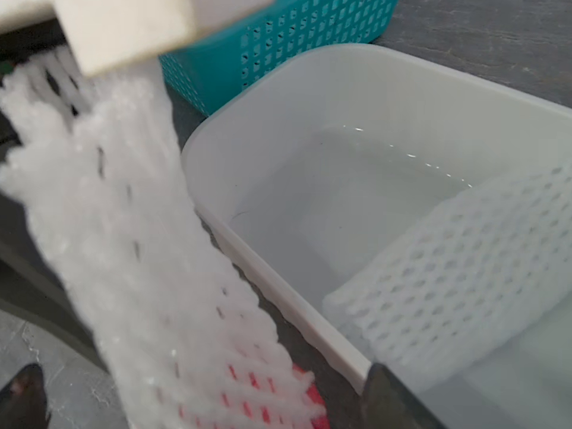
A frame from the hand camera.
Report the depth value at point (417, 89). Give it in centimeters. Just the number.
26.2
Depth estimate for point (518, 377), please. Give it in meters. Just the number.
0.216
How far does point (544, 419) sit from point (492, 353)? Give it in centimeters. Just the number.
2.7
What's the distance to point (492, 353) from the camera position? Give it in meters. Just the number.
0.222
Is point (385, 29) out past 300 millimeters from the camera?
Yes
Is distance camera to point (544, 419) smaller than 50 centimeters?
Yes
